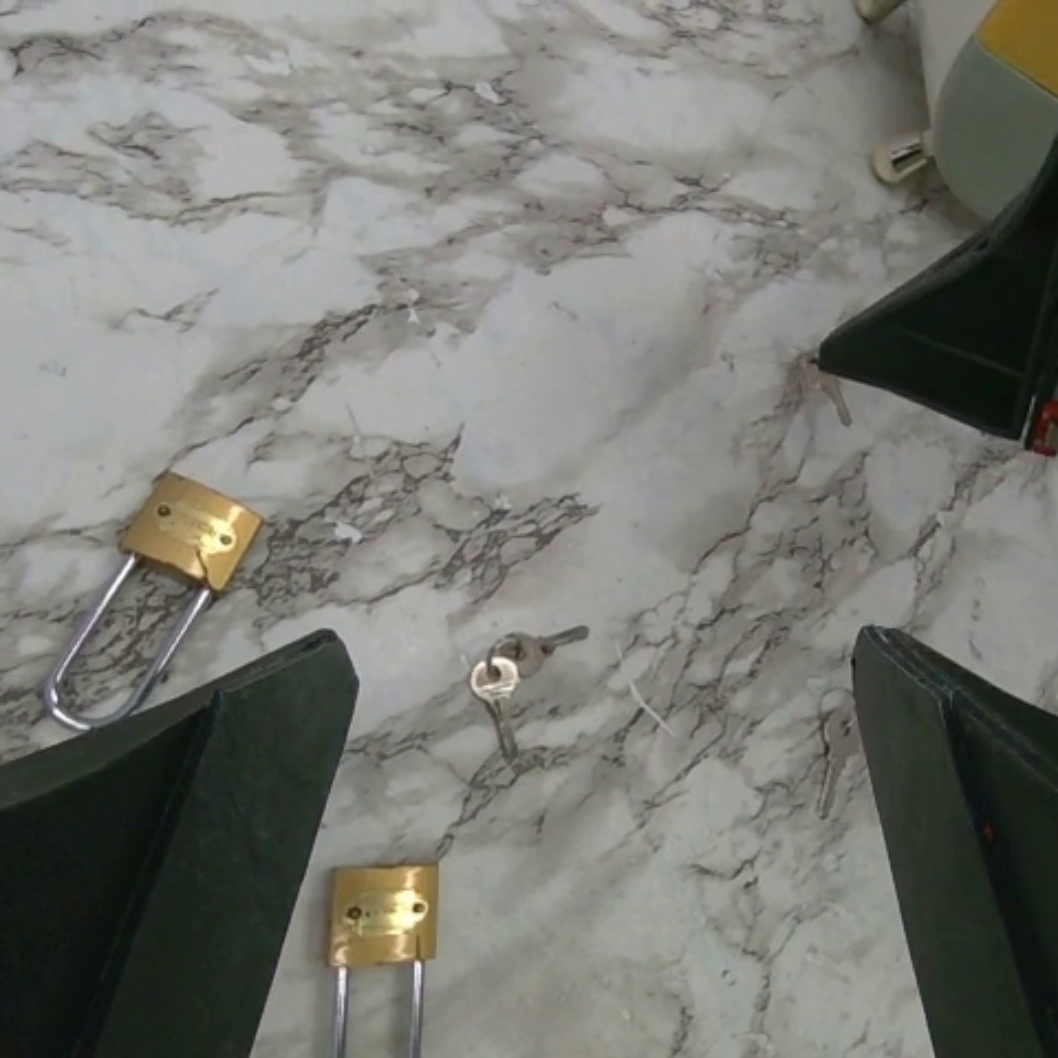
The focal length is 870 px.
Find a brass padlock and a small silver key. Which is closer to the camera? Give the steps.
Brass padlock: at (190, 530), depth: about 24.3 cm
Small silver key: at (838, 728), depth: about 35.0 cm
Depths: 24.3 < 35.0
Closer: brass padlock
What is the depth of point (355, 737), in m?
0.261
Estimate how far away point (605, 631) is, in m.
0.312
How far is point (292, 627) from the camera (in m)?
0.261
